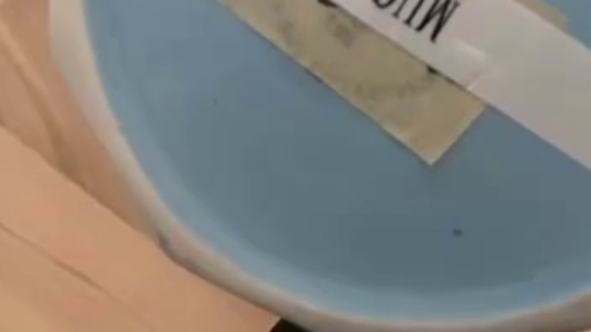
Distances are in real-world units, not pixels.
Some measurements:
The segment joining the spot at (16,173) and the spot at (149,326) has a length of 2.9 inches.
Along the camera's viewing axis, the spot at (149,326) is 7.5 inches out.
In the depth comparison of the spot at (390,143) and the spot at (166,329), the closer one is the spot at (390,143).
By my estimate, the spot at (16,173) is 8.0 inches from the camera.
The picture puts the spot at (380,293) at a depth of 2.1 inches.
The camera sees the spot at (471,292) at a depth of 2.1 inches.
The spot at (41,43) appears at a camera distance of 8.2 inches.
